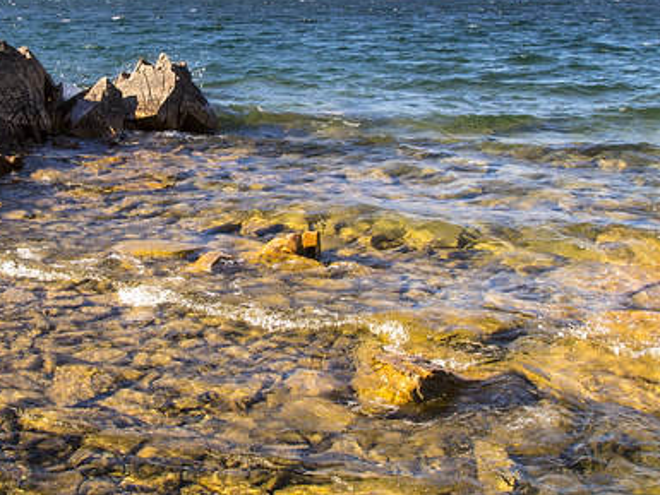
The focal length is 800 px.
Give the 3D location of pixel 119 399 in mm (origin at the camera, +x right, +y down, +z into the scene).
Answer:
(-1593, 1139, 5962)

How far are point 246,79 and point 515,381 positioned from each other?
80.8ft

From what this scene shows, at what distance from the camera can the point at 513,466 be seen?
18.8ft

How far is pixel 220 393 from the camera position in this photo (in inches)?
247

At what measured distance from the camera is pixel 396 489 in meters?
5.27

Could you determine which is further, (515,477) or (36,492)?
(515,477)

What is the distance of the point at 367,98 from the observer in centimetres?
2525

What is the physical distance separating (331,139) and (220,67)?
16.9 metres

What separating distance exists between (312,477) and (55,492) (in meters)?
1.60

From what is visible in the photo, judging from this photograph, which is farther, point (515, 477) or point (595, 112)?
point (595, 112)

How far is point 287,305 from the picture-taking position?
8.30m

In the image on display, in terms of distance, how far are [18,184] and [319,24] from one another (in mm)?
60983

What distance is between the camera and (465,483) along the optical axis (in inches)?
214

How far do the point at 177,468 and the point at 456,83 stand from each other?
84.0ft

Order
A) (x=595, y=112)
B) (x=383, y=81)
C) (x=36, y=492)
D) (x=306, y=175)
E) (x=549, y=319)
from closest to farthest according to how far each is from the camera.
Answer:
(x=36, y=492), (x=549, y=319), (x=306, y=175), (x=595, y=112), (x=383, y=81)

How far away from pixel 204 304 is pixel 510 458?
3.42 meters

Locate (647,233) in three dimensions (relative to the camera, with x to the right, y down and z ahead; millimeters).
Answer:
(3987, -261, 11710)

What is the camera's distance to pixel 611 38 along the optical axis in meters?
54.7

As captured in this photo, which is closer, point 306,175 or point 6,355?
point 6,355

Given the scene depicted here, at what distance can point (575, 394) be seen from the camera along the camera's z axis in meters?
6.83

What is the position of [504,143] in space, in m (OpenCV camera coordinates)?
(3.65, -2.37, 18.62)

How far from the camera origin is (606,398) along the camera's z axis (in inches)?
269

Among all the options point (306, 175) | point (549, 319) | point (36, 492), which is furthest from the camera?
point (306, 175)
